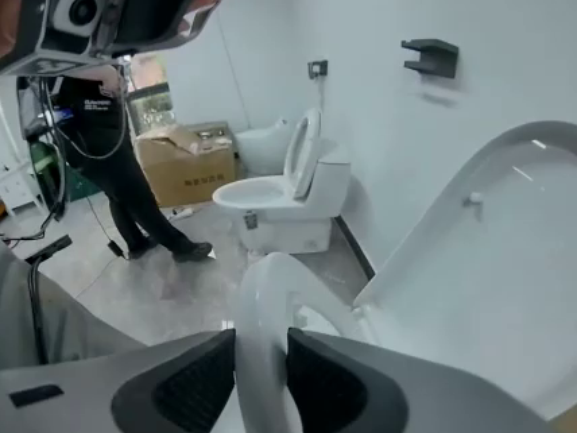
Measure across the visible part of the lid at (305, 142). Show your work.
True size ≈ 42.6 cm
Opposite edges: (291, 194), (315, 110)
Size in the image = sqrt((315 - 291)^2 + (194 - 110)^2) = 87 px
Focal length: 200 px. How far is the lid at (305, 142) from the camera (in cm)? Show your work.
Depth = focal length * true size / size in the image = 200 * 42.6 / 87 = 97.9 cm
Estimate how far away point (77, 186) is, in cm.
212.3
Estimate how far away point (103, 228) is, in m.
1.594
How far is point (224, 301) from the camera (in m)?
1.014
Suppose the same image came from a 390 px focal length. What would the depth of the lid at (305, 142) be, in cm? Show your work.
Depth = focal length * true size / size in the image = 390 * 42.6 / 87 = 191.0 cm
